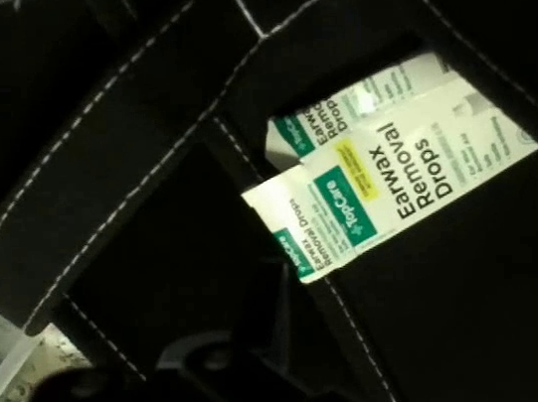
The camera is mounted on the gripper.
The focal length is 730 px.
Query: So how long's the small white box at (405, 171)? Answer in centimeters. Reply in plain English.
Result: A ruler laid along the small white box at (405, 171) would read about 9 cm.
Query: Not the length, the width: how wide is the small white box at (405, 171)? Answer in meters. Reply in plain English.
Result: The true width of the small white box at (405, 171) is 0.04 m.
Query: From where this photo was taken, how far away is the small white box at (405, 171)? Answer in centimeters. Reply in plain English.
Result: The depth of the small white box at (405, 171) is 25 cm.
